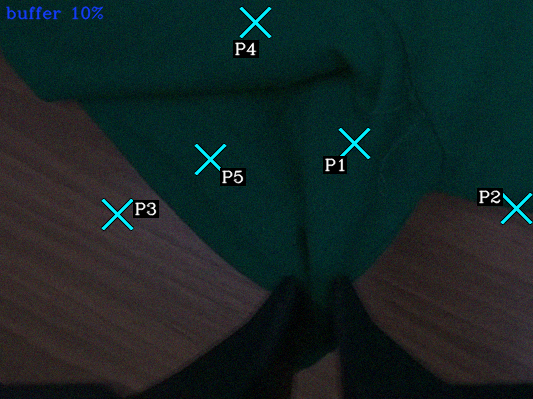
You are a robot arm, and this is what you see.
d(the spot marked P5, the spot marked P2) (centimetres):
11
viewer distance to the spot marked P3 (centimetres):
23
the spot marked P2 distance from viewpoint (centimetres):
19
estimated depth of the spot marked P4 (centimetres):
20
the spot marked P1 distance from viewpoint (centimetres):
17
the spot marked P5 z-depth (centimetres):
21
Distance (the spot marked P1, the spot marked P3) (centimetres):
11
